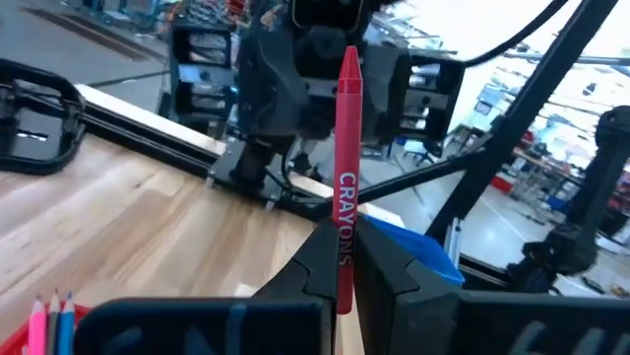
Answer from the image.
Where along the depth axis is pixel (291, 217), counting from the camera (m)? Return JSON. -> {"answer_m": 0.548}
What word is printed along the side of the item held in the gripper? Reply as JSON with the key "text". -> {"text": "CRAYONS"}
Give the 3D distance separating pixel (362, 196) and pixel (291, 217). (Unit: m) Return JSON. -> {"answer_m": 0.127}
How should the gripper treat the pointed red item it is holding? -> Grip it gently but steadily around the body, keeping pressure off the narrow tip so it doesn't snap.
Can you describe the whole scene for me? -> A dark gripper holds a red, pointed stick upright above a light wooden tabletop, with pencils in a red container at the lower left. Black robot equipment and a frame stand behind it at the table's edge. Beyond that is a bright, cluttered workshop-like space.
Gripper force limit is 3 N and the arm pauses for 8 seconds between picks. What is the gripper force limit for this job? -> The gripper force limit is 3 N.
